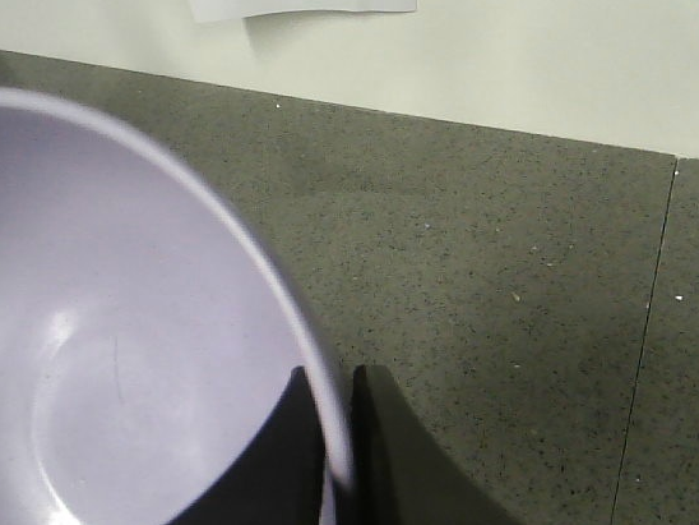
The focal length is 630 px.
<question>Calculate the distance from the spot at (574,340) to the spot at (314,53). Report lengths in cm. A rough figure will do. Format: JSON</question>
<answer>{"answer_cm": 37}</answer>
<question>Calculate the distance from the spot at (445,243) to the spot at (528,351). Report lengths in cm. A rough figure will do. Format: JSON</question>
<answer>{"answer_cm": 12}</answer>
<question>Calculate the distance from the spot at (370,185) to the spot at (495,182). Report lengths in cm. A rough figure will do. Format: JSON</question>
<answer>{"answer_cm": 11}</answer>
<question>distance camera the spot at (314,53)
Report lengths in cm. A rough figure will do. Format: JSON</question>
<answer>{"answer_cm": 63}</answer>
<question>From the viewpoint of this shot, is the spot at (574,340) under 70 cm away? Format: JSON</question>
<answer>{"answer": true}</answer>
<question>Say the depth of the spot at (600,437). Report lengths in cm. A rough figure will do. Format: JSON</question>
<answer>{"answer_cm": 40}</answer>
